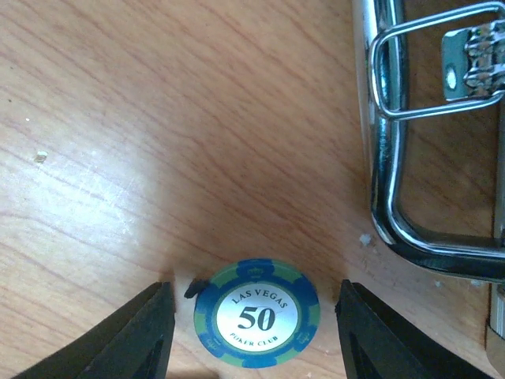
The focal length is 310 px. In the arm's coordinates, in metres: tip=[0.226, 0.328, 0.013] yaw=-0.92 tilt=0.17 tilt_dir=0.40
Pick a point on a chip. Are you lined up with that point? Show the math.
Chip: pixel (258, 311)
Where the gripper would land: (256, 298)
Error right in the picture: about 0.000 m
Error up in the picture: about -0.003 m
Picture right, in the arm's axes = (cos(yaw), sin(yaw)) = (cos(-0.92), sin(-0.92)) = (0.606, -0.796)
Picture up, in the arm's axes = (-sin(yaw), cos(yaw)) = (0.796, 0.606)
Move = error right * picture right + error up * picture up = 0.000 * (0.606, -0.796) + (-0.003) * (0.796, 0.606) = (-0.002, -0.002) m
New position = tip + move = (0.226, 0.328) + (-0.002, -0.002) = (0.224, 0.326) m
Distance to move = sqrt((-0.002)^2 + (-0.002)^2) = 0.003 m
Lined up (within 0.02 m)? 0.003 < 0.02, so yes
